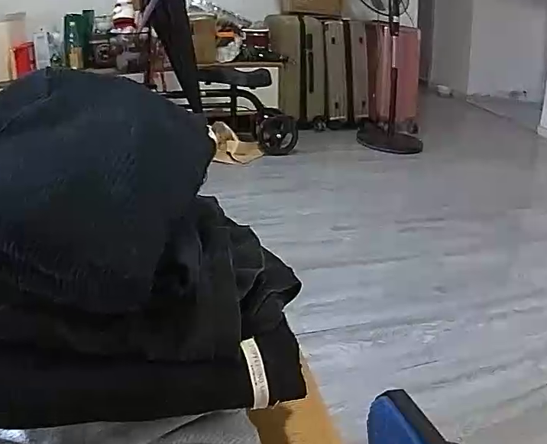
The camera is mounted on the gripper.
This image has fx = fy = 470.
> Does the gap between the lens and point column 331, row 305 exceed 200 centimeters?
No.
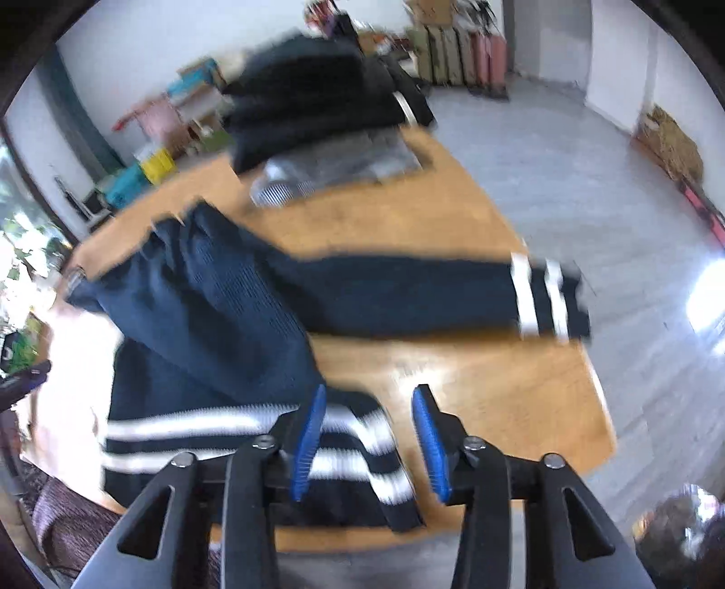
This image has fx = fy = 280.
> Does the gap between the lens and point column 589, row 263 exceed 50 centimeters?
Yes.
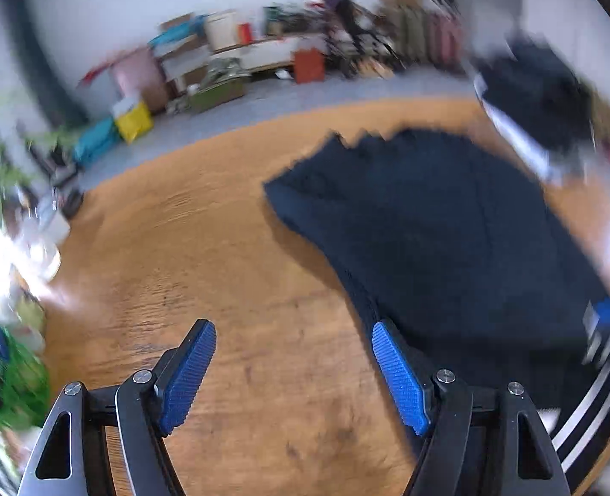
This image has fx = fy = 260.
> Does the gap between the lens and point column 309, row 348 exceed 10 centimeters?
Yes.
